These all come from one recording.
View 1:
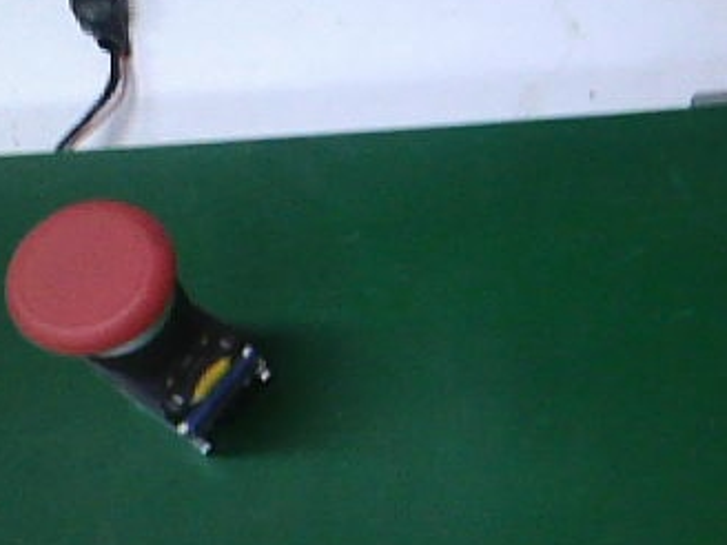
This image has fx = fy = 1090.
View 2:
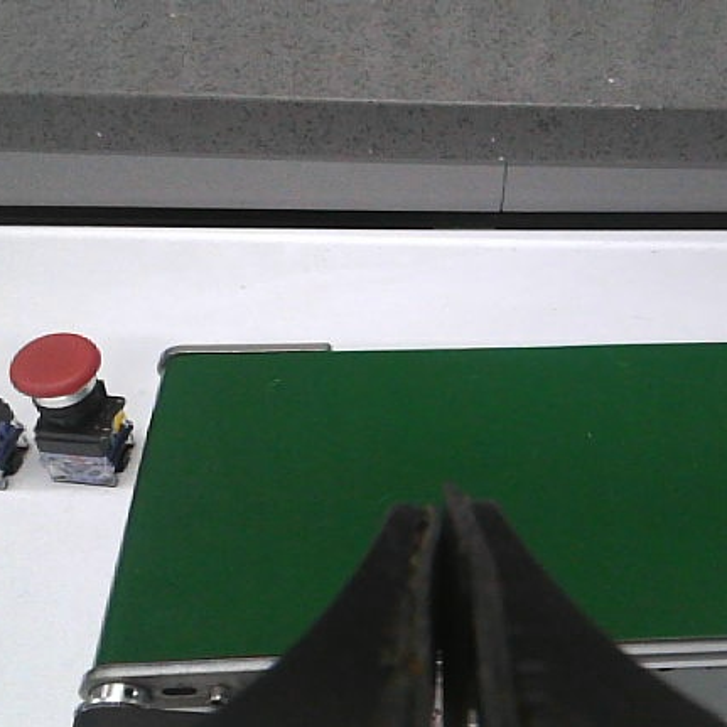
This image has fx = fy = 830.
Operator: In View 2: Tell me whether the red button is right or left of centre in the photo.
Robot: left
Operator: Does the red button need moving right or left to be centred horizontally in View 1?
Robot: right
